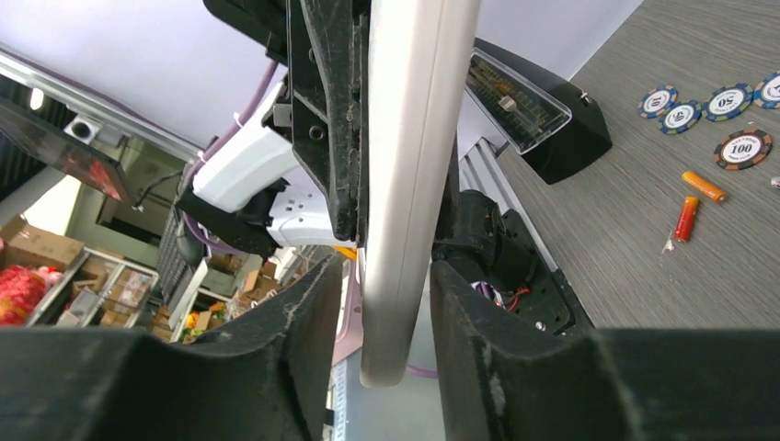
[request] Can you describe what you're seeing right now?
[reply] I see a wood-grain surface with poker chips and small orange and red cylinders on it, white and black robot arm parts beside it, my dark gripper fingers in front, and shelves of boxes in the background.
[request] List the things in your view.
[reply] Poker chips, orange and red cylinders, robot arm parts, a black case with a clear window, gripper fingers, cardboard boxes, shelves, a screen
[request] Gripper needs to go left or right to reach the poker chip seen at 744,147?
[reply] right
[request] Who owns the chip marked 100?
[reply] I can't tell from the photo who owns that chip.
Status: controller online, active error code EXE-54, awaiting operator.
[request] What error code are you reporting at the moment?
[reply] The active error code is EXE-54.
